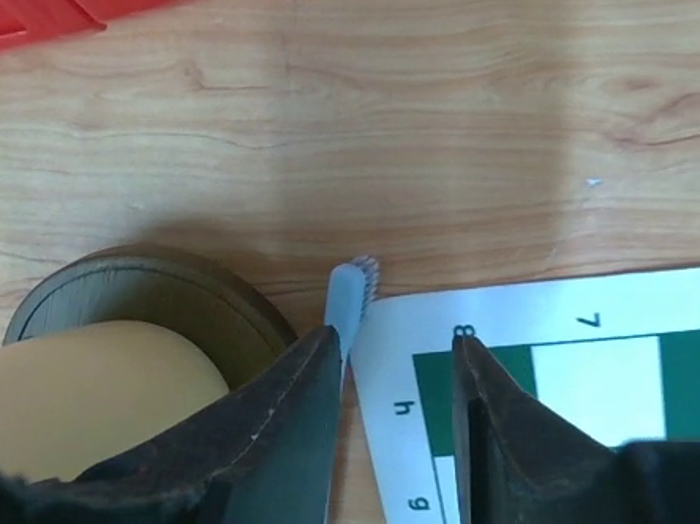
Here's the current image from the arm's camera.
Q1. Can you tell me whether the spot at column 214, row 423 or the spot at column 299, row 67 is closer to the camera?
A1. The spot at column 214, row 423.

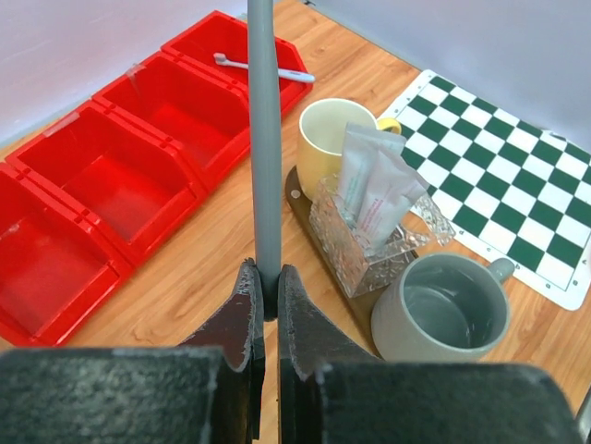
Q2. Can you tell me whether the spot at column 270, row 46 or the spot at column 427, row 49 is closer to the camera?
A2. The spot at column 270, row 46.

